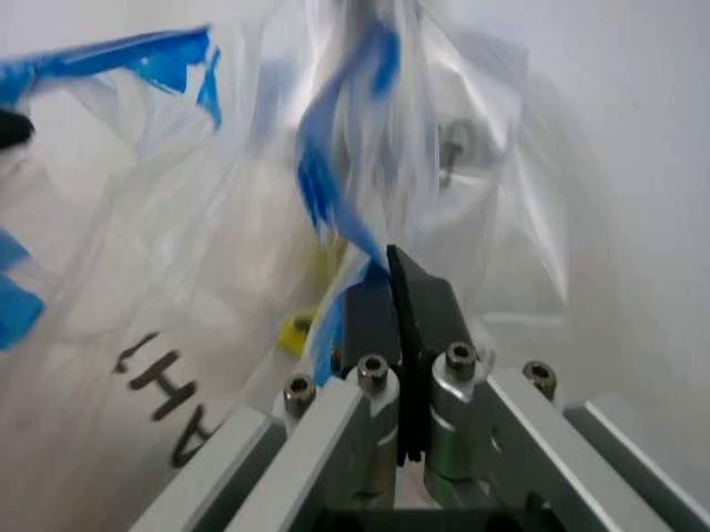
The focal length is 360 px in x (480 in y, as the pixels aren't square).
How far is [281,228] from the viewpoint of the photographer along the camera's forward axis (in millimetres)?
385

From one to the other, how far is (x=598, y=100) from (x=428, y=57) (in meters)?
0.158

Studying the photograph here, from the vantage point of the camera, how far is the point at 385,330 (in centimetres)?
10.4

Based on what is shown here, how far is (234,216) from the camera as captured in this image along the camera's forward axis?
1.363ft

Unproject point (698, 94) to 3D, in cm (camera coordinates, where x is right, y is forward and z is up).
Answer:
(29.4, 29.7, 11.0)

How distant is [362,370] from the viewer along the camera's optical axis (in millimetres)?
87

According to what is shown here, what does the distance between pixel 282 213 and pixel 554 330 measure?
0.266 m

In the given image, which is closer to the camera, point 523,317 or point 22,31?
point 523,317

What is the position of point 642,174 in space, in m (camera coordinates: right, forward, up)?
(0.268, 0.322, 0.065)

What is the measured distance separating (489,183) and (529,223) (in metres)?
0.039

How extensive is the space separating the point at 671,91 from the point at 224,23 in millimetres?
448

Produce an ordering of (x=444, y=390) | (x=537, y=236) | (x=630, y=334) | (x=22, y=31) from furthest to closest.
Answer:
(x=22, y=31) > (x=630, y=334) > (x=537, y=236) > (x=444, y=390)

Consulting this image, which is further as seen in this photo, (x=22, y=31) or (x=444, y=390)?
(x=22, y=31)

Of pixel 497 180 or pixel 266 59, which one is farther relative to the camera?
pixel 266 59

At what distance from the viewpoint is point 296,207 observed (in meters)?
0.375

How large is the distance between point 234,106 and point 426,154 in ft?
0.799

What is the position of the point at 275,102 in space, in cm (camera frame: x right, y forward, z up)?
(-7.7, 37.4, 13.0)

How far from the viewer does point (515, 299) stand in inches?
11.27

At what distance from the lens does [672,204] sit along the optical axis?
1.052ft

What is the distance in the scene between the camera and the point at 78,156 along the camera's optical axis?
52.3 cm

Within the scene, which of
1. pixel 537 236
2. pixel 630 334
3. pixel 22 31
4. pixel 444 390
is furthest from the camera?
pixel 22 31

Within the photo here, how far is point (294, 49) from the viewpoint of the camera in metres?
0.388

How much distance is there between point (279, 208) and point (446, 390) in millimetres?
323
